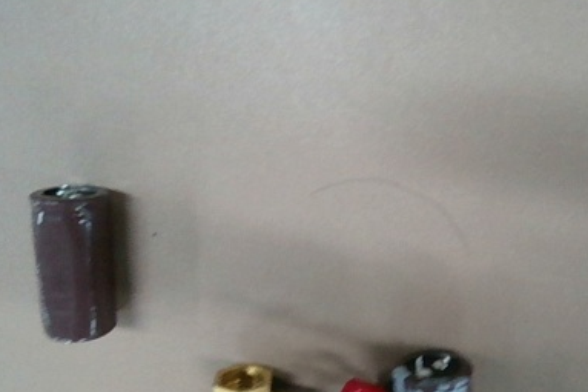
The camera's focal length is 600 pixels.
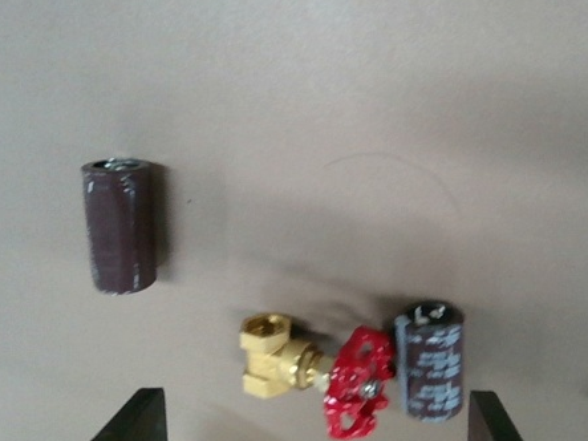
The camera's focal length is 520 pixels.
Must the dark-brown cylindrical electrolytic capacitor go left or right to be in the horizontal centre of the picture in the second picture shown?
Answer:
right
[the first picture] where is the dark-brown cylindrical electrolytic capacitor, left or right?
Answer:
left
